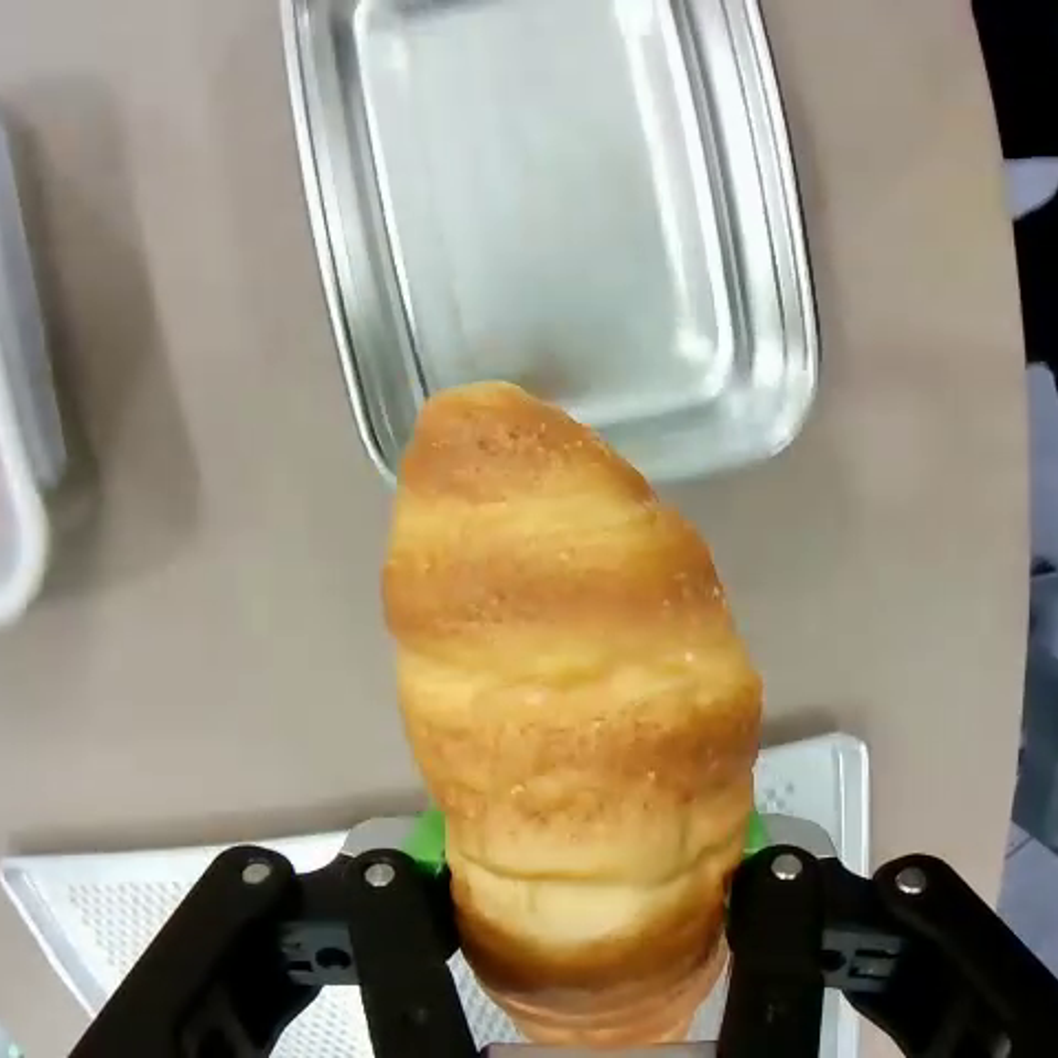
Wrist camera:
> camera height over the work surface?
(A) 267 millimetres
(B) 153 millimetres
(A) 267 millimetres
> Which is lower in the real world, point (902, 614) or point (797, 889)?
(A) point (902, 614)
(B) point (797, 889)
(A) point (902, 614)
